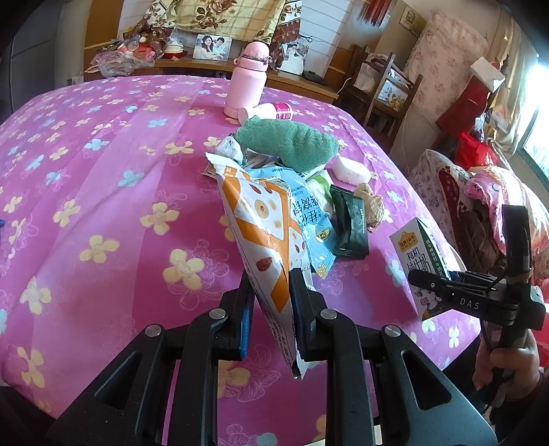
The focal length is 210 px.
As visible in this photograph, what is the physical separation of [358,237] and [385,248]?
0.079m

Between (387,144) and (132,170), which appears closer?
(132,170)

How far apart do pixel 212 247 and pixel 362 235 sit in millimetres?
165

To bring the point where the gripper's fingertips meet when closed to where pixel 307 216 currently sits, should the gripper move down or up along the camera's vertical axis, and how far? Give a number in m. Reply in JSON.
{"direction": "up", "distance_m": 0.043}

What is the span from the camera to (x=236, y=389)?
12.0 centimetres

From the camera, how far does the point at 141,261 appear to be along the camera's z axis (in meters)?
0.161

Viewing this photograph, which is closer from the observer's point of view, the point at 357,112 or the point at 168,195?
the point at 168,195

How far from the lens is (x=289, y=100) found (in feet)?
1.997

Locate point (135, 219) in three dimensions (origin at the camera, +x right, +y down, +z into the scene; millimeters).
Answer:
(-140, -5, 185)

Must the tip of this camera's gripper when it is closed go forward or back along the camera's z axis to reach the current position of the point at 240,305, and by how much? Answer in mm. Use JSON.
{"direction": "back", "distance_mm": 48}

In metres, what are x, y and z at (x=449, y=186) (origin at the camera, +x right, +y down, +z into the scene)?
(0.813, -0.173, 0.703)

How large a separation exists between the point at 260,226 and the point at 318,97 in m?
1.563

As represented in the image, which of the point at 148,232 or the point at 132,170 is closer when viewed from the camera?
the point at 148,232

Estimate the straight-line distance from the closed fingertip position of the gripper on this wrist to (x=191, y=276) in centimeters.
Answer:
8.0

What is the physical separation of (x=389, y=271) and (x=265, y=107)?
35.8cm

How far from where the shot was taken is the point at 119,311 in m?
0.127

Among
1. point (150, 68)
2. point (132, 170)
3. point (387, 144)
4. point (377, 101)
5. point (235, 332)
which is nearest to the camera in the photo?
point (235, 332)

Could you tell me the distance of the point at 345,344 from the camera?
0.058m

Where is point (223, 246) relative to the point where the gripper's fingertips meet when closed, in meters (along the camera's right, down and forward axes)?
(-0.046, -0.014, 0.068)

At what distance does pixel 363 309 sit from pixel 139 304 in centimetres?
21.2

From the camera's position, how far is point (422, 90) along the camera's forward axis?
114.4 cm

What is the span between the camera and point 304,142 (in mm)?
236

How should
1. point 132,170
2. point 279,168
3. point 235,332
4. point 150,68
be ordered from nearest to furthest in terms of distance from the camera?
point 235,332 → point 279,168 → point 132,170 → point 150,68

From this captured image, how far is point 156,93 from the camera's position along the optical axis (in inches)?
16.22

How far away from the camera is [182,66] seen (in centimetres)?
97.6

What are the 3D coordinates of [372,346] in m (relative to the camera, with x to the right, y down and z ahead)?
(0.037, 0.045, 0.062)

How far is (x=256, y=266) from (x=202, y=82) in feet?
2.232
